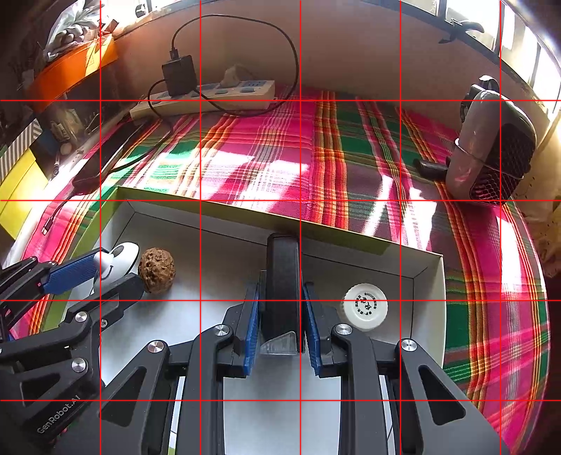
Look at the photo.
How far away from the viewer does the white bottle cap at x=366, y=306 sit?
104 mm from the camera.
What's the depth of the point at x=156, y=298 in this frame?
Roughly 125 mm.
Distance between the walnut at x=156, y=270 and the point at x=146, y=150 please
Straight line: 196 mm.
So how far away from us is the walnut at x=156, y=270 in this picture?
Around 113 mm.
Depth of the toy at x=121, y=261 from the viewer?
About 100 mm.
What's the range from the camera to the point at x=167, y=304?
It's about 123 mm away.
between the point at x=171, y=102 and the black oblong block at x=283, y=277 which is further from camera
The point at x=171, y=102 is the farther one.
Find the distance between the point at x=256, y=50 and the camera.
The camera is 278 mm from the point at x=256, y=50.
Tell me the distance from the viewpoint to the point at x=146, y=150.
I'd estimate 224 mm.
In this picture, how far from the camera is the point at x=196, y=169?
The depth is 192 mm.
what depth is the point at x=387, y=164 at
Around 201 mm.
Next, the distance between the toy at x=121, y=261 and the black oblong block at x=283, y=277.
Roughly 94 mm in a straight line.
